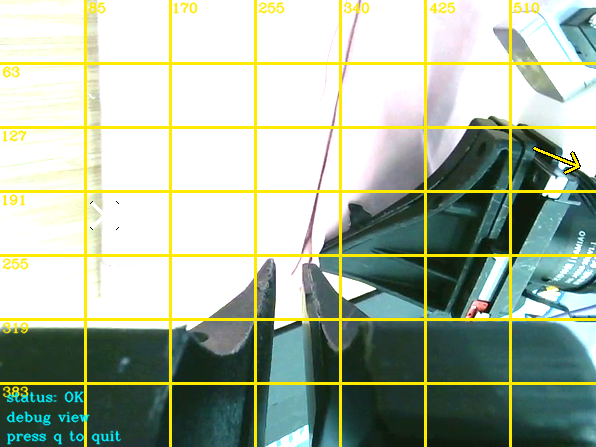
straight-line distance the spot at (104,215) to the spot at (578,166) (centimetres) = 43
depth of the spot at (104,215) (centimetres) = 16
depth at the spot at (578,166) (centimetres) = 37
